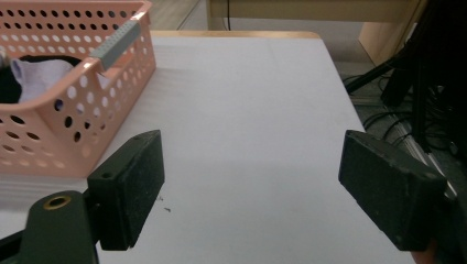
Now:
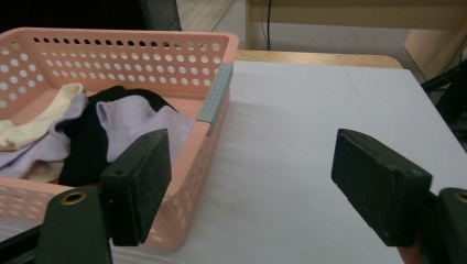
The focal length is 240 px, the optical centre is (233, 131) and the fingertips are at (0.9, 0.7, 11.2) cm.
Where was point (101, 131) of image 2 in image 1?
[16, 85]
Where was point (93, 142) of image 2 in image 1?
[6, 94]
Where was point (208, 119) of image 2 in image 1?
[98, 55]
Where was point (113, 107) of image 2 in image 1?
[32, 67]
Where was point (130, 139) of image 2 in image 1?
[45, 91]
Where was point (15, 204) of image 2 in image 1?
out of view
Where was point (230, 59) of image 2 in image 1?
[138, 18]
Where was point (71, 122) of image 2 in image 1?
out of view
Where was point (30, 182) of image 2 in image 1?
out of view
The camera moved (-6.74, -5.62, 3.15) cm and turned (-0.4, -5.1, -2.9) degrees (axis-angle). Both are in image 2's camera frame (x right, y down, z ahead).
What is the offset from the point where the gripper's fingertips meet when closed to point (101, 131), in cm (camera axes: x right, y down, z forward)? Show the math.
Same point in image 1: (16, 85)
Lens distortion: small
Without the rotation = (16, 85) rotated by (0.4, 5.1, 2.9) degrees = (54, 77)
Parallax in y = 77 - 131 = -54 px
Pixels from centre = 77 - 131 = -54 px
Depth = (focal length · move down - pixels from centre · move ahead) / parallax = (240 · (-5.62) - (-54) · 3.15) / (-54) = (-1348.8 - (-170.1)) / (-54) = -1178.7 / (-54) = 21.8 cm
Right of the camera = (x - centre x) · depth / focal length = (101 - 233) · 21.8 / 240 = -12.0 cm
Down from the camera = (y - centre y) · depth / focal length = (131 - 131) · 21.8 / 240 = 0.0 cm
Offset = (right, down, depth) - fingertips = (-12.0, 0.0, 21.8) - (0.9, 0.7, 11.2) = (-12.9, -0.7, 10.6) cm
If I closed now, would that point be between the fingertips? no
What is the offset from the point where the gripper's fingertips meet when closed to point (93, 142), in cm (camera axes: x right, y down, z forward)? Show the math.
Same point in image 1: (6, 94)
Lens distortion: small
Without the rotation = (6, 94) rotated by (0.4, 5.1, 2.9) degrees = (45, 85)
Parallax in y = 85 - 142 = -57 px
Pixels from centre = 85 - 131 = -46 px
Depth = (focal length · move down - pixels from centre · move ahead) / parallax = (240 · (-5.62) - (-46) · 3.15) / (-57) = (-1348.8 - (-144.9)) / (-57) = -1203.9 / (-57) = 21.1 cm
Right of the camera = (x - centre x) · depth / focal length = (93 - 233) · 21.1 / 240 = -12.3 cm
Down from the camera = (y - centre y) · depth / focal length = (142 - 131) · 21.1 / 240 = 1.0 cm
Offset = (right, down, depth) - fingertips = (-12.3, 1.0, 21.1) - (0.9, 0.7, 11.2) = (-13.2, 0.3, 9.9) cm
If I closed now, would that point be between the fingertips? no
